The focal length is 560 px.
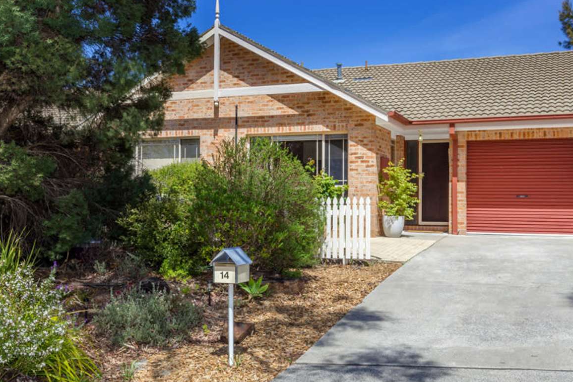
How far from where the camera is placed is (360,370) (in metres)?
4.51

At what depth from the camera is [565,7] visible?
30426 mm

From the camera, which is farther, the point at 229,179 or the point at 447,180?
the point at 447,180

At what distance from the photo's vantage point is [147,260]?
8.07m

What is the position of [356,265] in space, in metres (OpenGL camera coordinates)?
(1.19, -1.27, -9.55)

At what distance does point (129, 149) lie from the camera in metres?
7.70

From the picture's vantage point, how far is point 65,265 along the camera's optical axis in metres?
7.62

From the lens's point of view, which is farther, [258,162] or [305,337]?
[258,162]

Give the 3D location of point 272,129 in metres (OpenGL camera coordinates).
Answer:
(-0.35, 1.56, -14.40)

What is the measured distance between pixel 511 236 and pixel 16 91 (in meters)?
11.9

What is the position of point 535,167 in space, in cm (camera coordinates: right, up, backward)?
(637, 60, -1437)

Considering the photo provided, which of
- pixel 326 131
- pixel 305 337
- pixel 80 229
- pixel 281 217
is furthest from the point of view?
pixel 326 131

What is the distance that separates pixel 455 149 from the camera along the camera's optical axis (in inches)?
580

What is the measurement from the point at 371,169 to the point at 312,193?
515cm

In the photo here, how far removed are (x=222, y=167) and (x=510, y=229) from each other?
948 cm

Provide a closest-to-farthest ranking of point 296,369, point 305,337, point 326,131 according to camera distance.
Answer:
point 296,369, point 305,337, point 326,131

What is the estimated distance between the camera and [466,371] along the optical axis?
4.47 meters

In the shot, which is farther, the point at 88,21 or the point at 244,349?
the point at 88,21

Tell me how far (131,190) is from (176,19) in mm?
2383

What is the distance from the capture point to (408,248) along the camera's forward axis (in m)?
11.5

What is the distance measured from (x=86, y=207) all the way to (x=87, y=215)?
10cm

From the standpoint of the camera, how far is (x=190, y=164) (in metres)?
13.9

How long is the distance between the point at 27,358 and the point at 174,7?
502 centimetres
